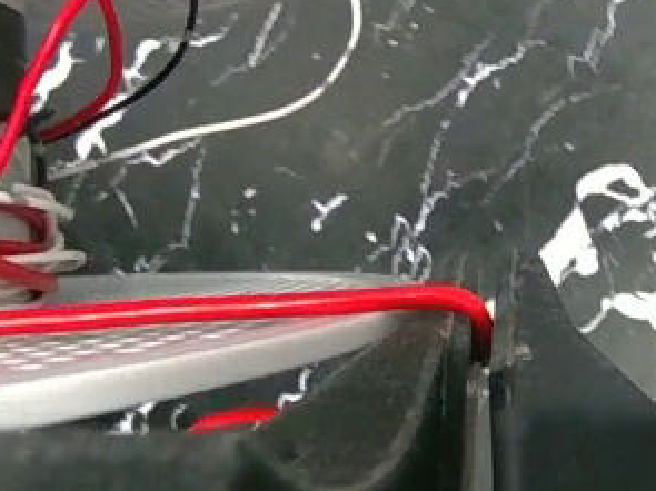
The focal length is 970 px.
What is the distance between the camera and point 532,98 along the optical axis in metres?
0.299

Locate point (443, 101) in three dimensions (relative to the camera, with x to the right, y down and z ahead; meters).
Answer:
(0.038, -0.047, 0.315)

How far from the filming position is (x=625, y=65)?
0.284 m

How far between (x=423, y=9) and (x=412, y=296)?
0.726ft

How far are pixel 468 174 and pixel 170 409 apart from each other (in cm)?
13.3

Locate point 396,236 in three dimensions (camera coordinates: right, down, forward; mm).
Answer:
(23, -3, 319)

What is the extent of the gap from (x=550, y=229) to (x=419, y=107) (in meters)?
0.062

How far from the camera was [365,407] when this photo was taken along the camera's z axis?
0.282ft

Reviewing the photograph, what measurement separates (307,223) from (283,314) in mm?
217

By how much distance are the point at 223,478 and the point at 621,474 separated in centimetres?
1.7

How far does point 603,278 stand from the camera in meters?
0.282

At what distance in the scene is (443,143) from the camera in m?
0.313

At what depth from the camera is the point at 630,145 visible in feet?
0.924

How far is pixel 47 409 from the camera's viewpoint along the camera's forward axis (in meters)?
0.106

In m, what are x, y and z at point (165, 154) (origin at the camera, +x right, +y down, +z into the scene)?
(-0.056, -0.034, 0.369)

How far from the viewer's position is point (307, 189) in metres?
0.338

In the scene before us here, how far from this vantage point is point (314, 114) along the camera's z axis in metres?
0.339
